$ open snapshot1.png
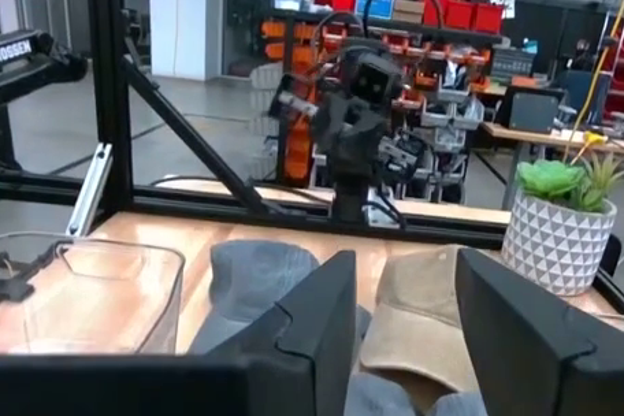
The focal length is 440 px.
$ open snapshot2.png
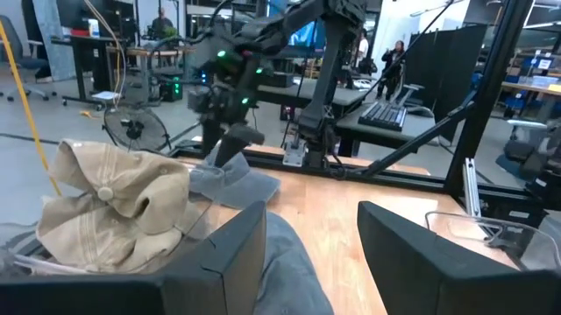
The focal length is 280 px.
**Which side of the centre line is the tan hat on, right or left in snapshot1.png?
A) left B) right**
B

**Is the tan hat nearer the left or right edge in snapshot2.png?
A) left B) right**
A

